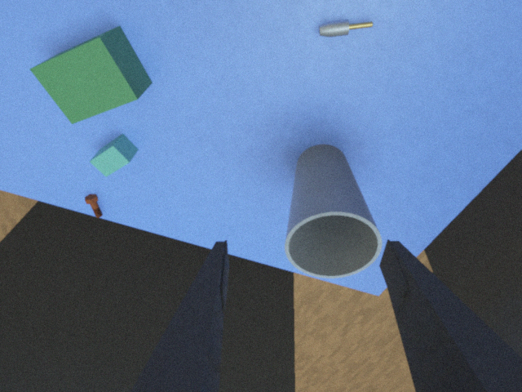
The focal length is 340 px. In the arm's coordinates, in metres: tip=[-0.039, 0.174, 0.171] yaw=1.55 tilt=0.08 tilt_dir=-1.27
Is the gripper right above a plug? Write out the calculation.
Plug: at (341, 28)
Going straight down, the gripper lands at: (297, 96)
Offset right in the picture ≈ 0.028 m
Offset up in the picture ≈ 0.058 m
Picture right, in the arm's axes = (cos(yaw), sin(yaw)) = (cos(1.55), sin(1.55)) = (0.021, 1.000)
Picture up, in the arm's axes = (-sin(yaw), cos(yaw)) = (-1.000, 0.021)
Move = offset right × picture right + offset up × picture up = 0.028 × (0.021, 1.000) + 0.058 × (-1.000, 0.021) = (-0.057, 0.029) m
New position = tip + move = (-0.039, 0.174) + (-0.057, 0.029) = (-0.096, 0.203) m
Distance to move = √((-0.057)² + 0.029²) = 0.064 m
Lined up (within 0.02 m)? 0.064 ≥ 0.02, so no
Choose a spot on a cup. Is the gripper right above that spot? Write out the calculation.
Cup: at (329, 234)
Going straight down, the gripper lands at: (297, 96)
Offset right in the picture ≈ 0.034 m
Offset up in the picture ≈ -0.099 m
Picture right, in the arm's axes = (cos(yaw), sin(yaw)) = (cos(1.55), sin(1.55)) = (0.021, 1.000)
Picture up, in the arm's axes = (-sin(yaw), cos(yaw)) = (-1.000, 0.021)
Move = offset right × picture right + offset up × picture up = 0.034 × (0.021, 1.000) + (-0.099) × (-1.000, 0.021) = (0.100, 0.032) m
New position = tip + move = (-0.039, 0.174) + (0.100, 0.032) = (0.061, 0.206) m
Distance to move = √(0.100² + 0.032²) = 0.105 m
Lined up (within 0.02 m)? 0.105 ≥ 0.02, so no
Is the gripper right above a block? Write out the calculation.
Block: at (94, 76)
Going straight down, the gripper lands at: (297, 96)
Offset right in the picture ≈ -0.159 m
Offset up in the picture ≈ 0.026 m
Picture right, in the arm's axes = (cos(yaw), sin(yaw)) = (cos(1.55), sin(1.55)) = (0.021, 1.000)
Picture up, in the arm's axes = (-sin(yaw), cos(yaw)) = (-1.000, 0.021)
Move = offset right × picture right + offset up × picture up = -0.159 × (0.021, 1.000) + 0.026 × (-1.000, 0.021) = (-0.029, -0.158) m
New position = tip + move = (-0.039, 0.174) + (-0.029, -0.158) = (-0.068, 0.016) m
Distance to move = √((-0.029)² + (-0.158)²) = 0.161 m
Lined up (within 0.02 m)? 0.161 ≥ 0.02, so no
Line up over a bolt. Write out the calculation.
Bolt: at (94, 203)
Going straight down, the gripper lands at: (297, 96)
Offset right in the picture ≈ -0.219 m
Offset up in the picture ≈ -0.128 m
Picture right, in the arm's axes = (cos(yaw), sin(yaw)) = (cos(1.55), sin(1.55)) = (0.021, 1.000)
Picture up, in the arm's axes = (-sin(yaw), cos(yaw)) = (-1.000, 0.021)
Move = offset right × picture right + offset up × picture up = -0.219 × (0.021, 1.000) + (-0.128) × (-1.000, 0.021) = (0.123, -0.222) m
New position = tip + move = (-0.039, 0.174) + (0.123, -0.222) = (0.084, -0.048) m
Distance to move = √(0.123² + (-0.222)²) = 0.254 m
Lined up before the move (within 0.02 m)? 0.254 ≥ 0.02, so no
